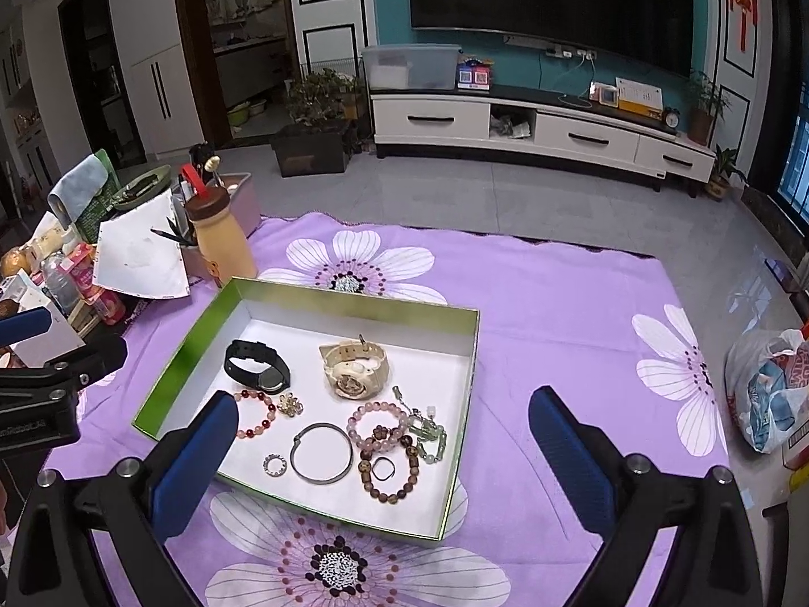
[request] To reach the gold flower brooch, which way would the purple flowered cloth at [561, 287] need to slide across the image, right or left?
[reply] left
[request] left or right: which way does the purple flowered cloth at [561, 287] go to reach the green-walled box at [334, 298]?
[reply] left
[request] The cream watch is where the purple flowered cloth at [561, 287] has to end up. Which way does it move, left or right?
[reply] left
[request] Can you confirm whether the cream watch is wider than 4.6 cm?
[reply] Yes.
